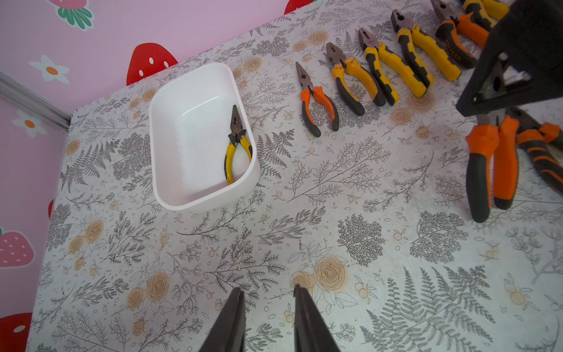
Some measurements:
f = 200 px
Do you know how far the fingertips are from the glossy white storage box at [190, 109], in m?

0.383 meters

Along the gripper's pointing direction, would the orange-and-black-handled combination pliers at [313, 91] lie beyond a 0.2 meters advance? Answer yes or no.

Yes

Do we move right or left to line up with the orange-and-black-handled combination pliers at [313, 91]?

Right

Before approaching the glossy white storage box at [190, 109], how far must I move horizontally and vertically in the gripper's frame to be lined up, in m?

0.165 meters left and 0.034 meters up

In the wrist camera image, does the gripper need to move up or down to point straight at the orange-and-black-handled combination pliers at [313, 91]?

Up

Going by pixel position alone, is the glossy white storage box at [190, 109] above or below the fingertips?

Above

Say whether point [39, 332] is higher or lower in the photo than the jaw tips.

Lower

